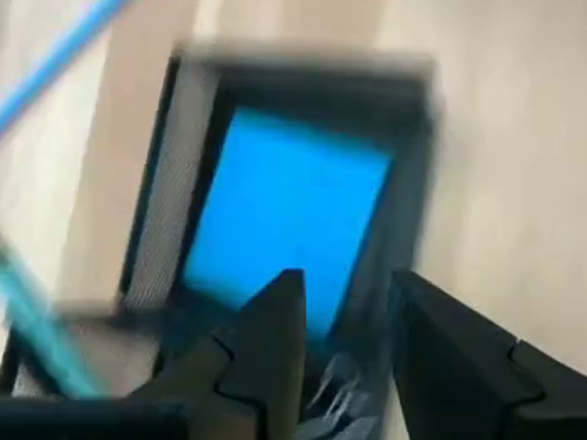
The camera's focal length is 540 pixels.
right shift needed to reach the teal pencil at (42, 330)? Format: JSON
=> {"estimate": false}
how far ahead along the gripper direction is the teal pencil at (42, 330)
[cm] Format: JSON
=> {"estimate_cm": 3.8}
